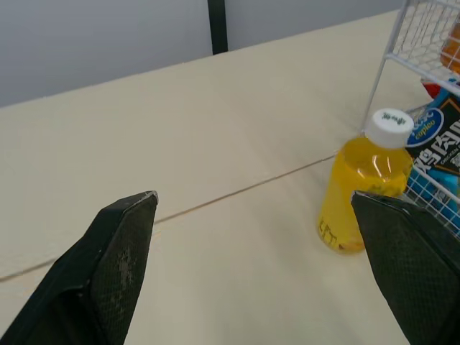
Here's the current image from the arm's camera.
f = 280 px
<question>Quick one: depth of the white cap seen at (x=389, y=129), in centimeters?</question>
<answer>Somewhere near 19.9 centimeters.</answer>
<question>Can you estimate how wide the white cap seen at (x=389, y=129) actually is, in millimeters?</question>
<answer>The white cap seen at (x=389, y=129): about 29 millimeters.</answer>
